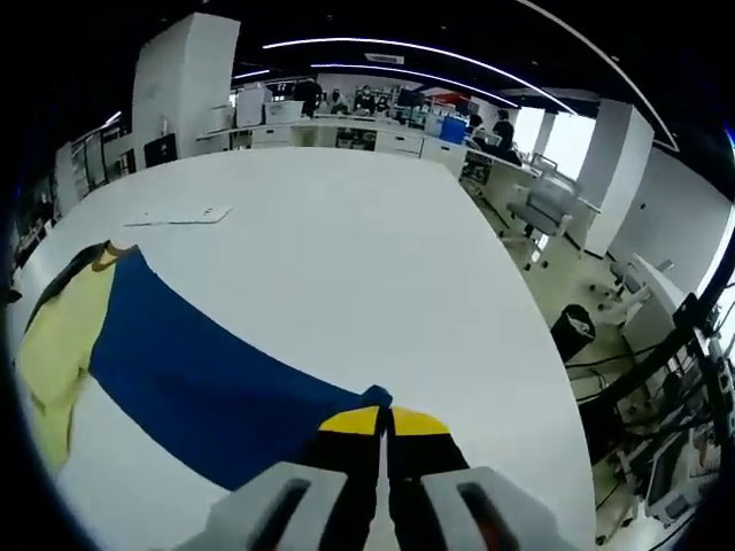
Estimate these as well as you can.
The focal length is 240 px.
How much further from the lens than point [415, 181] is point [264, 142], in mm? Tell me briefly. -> In this image, point [264, 142] is behind point [415, 181] by roughly 1197mm.
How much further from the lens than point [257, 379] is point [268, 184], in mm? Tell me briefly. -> In this image, point [268, 184] is behind point [257, 379] by roughly 267mm.
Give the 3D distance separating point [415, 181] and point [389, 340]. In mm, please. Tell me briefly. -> Going straight from point [415, 181] to point [389, 340] covers 453mm.
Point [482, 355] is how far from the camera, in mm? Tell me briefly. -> The estimated depth of point [482, 355] from the camera is 185mm.
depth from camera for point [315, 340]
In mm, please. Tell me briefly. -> The estimated depth of point [315, 340] from the camera is 176mm.
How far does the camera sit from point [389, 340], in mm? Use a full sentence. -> The distance from the camera to point [389, 340] comes out to 186mm.
